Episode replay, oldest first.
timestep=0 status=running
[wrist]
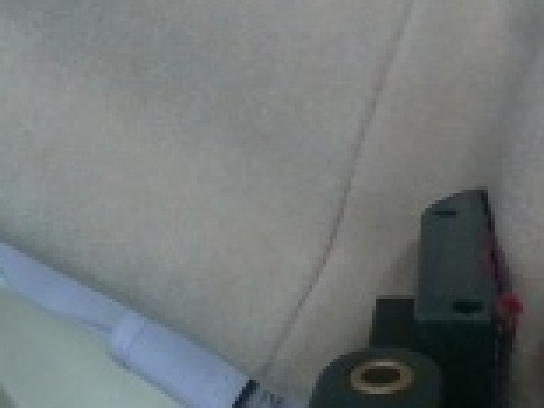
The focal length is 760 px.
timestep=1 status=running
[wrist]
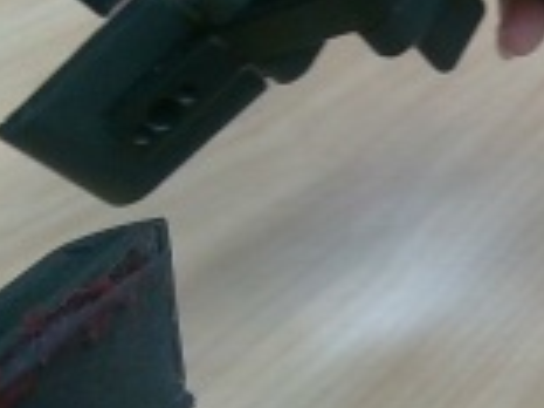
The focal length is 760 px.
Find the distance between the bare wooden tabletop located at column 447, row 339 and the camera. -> 9.6 inches
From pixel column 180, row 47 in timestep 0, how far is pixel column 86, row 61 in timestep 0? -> 0.7 inches
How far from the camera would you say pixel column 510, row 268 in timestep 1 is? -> 10.3 inches
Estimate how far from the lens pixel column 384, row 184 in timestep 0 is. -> 4.5 inches
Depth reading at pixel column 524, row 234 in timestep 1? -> 10.6 inches
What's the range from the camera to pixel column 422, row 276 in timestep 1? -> 10.3 inches
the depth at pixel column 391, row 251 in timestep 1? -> 10.7 inches
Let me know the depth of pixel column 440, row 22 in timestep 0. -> 4.6 inches
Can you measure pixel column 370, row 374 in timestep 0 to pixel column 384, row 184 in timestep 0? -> 1.8 inches
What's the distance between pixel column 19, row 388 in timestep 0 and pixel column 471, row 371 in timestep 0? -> 7.9 inches
